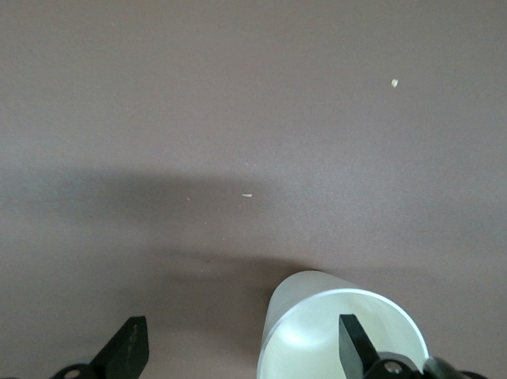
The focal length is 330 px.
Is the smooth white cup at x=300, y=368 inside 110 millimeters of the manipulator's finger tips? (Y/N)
Y
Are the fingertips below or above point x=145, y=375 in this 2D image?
above
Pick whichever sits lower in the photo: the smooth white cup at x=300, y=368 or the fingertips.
the smooth white cup at x=300, y=368
